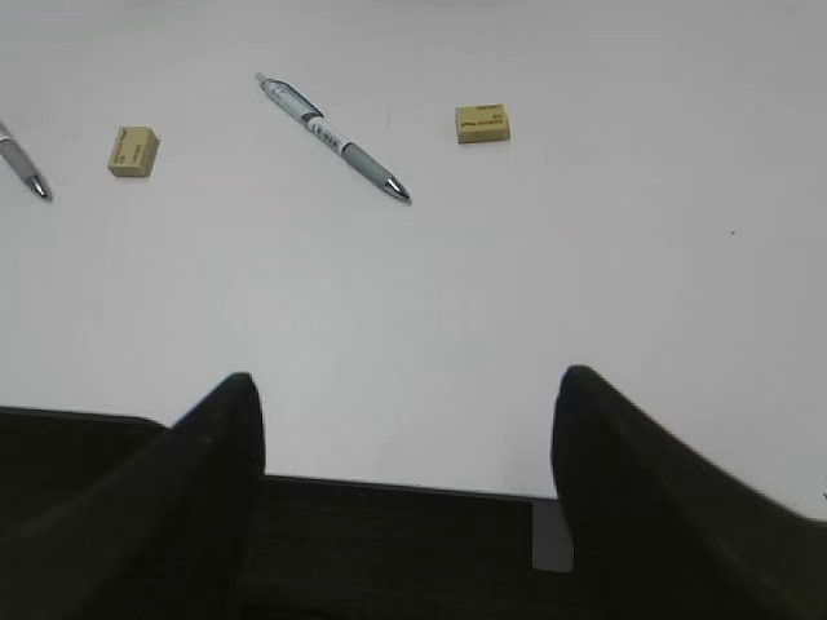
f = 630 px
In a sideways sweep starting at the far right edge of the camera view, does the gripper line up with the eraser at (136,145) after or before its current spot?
after
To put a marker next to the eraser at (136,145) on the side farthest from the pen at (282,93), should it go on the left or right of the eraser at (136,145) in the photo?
left
